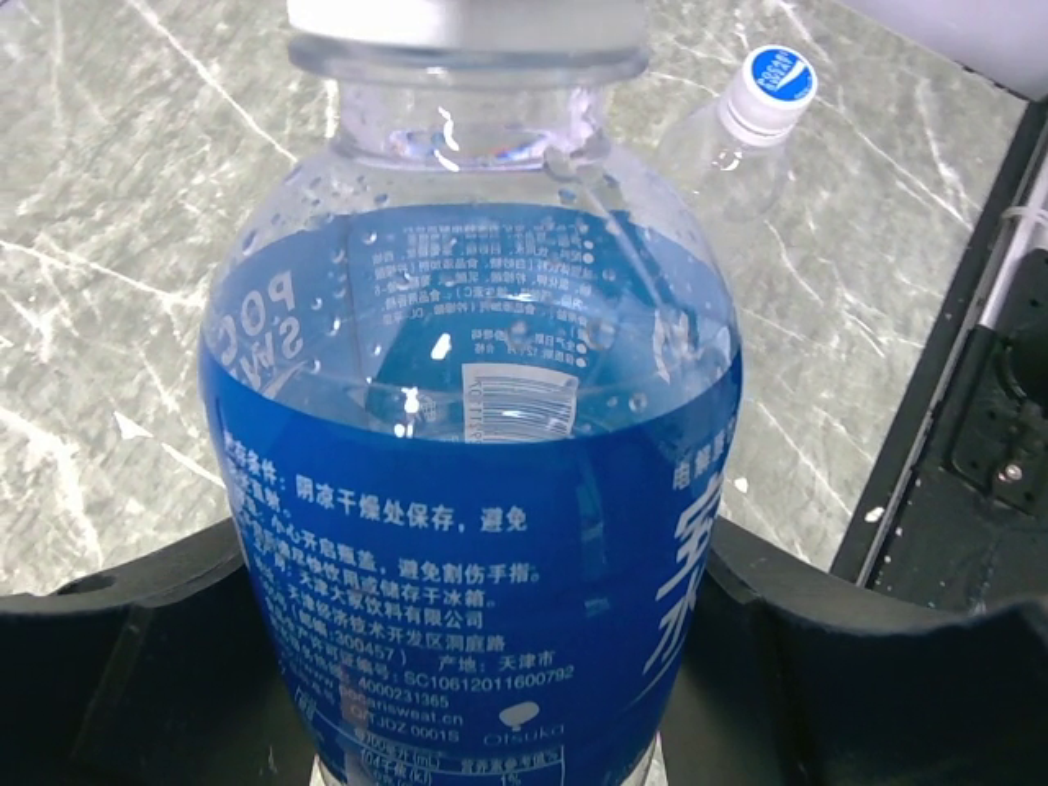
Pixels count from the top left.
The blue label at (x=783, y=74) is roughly 0.9 inches across.
